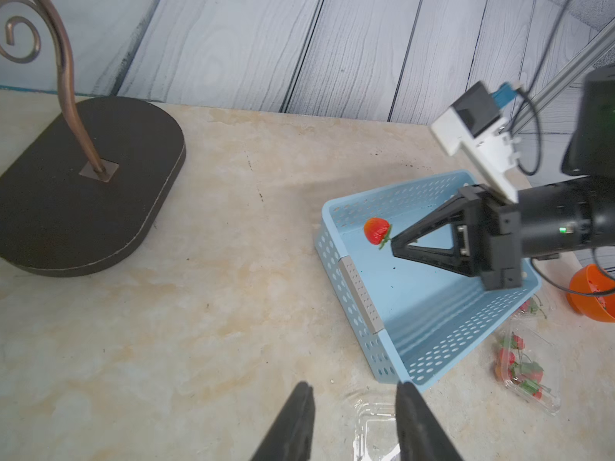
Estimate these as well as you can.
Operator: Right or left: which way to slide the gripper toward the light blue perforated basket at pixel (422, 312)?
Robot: right
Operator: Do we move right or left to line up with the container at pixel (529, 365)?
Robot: right
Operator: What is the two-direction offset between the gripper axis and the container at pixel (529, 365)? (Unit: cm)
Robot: 28.1 to the right and 25.0 down
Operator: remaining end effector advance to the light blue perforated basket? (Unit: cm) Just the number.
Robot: 22.4
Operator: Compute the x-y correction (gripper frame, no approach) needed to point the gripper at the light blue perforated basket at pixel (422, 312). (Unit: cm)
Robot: 11.2 to the right and 16.9 down
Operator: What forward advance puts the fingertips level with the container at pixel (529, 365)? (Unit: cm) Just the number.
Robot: 20.5
